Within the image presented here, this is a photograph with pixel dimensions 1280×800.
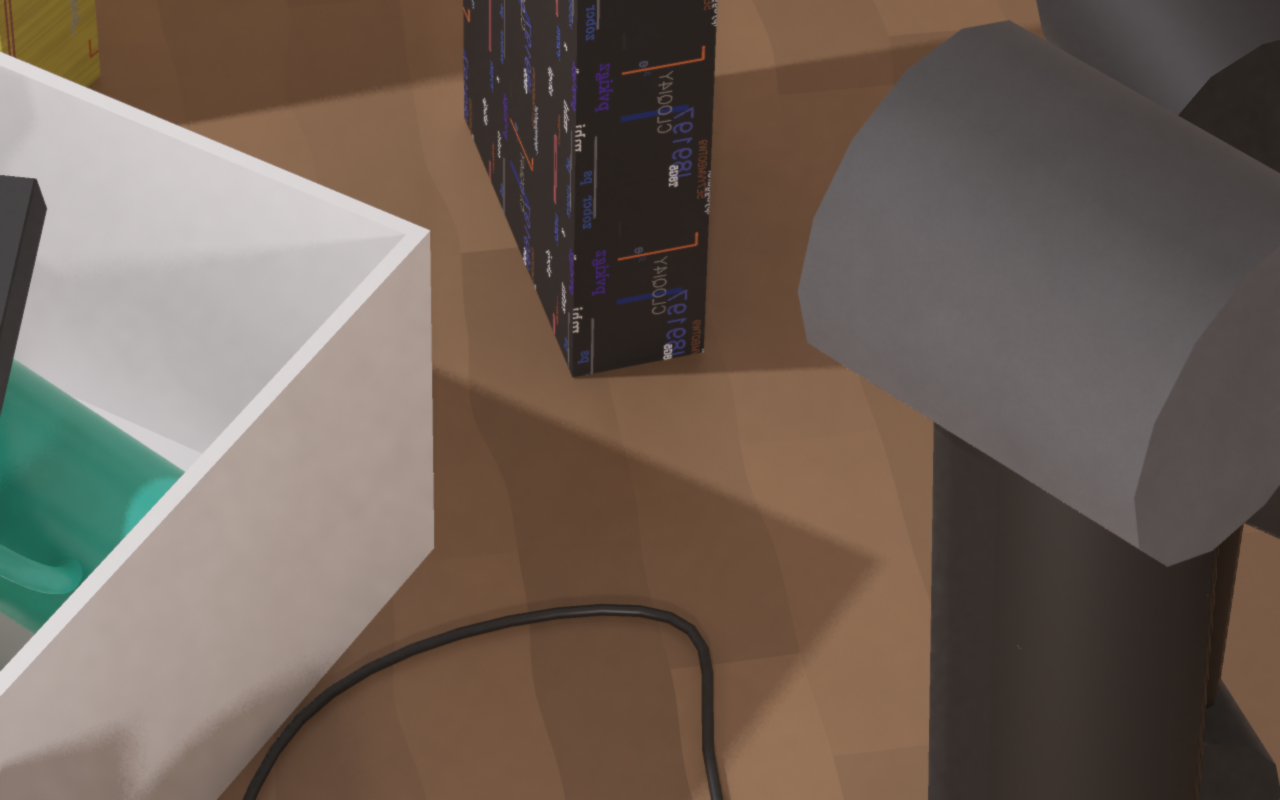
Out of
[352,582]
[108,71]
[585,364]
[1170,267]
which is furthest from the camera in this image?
[108,71]

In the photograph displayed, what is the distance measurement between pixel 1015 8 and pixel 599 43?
0.351 meters

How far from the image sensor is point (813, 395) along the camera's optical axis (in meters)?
2.053

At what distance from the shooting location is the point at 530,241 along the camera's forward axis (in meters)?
2.086

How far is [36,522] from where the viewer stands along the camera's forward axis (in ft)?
6.041

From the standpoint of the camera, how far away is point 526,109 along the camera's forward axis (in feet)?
6.706

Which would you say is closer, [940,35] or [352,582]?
[352,582]

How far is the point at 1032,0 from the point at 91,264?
1.592 ft

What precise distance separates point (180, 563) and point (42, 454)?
0.307 feet

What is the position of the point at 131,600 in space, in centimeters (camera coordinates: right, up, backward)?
(-17.9, -7.0, -176.0)

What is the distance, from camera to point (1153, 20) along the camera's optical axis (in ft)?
4.913

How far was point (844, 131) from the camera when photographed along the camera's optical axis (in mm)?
2171

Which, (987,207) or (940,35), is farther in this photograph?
(940,35)

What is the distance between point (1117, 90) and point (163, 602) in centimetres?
72.0

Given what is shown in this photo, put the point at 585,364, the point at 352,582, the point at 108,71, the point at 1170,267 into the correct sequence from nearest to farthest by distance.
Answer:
the point at 1170,267
the point at 352,582
the point at 585,364
the point at 108,71

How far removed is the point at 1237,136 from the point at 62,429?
541 mm

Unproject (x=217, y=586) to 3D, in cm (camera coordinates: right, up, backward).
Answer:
(-15.3, -6.8, -181.9)

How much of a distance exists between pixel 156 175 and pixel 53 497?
0.149 metres

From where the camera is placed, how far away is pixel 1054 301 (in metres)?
1.098

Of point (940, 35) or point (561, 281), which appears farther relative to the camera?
point (940, 35)

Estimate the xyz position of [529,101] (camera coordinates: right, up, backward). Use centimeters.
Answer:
(-4.5, 12.1, -203.5)

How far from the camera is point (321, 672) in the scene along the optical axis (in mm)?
1934

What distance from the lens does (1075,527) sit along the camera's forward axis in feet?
3.780
